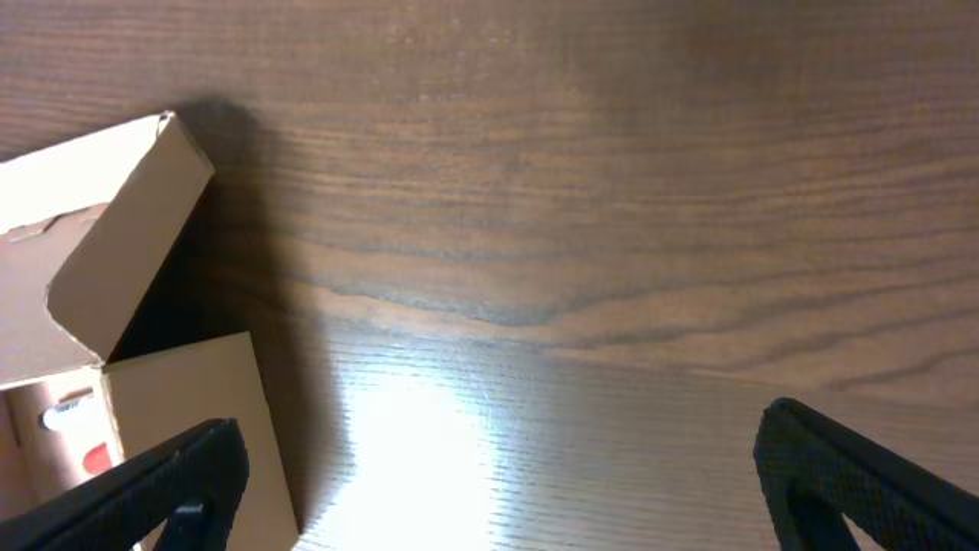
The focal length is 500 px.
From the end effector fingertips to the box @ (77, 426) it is 35.1cm.
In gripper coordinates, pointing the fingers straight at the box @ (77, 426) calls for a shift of 26.5cm to the left and 15.1cm down.
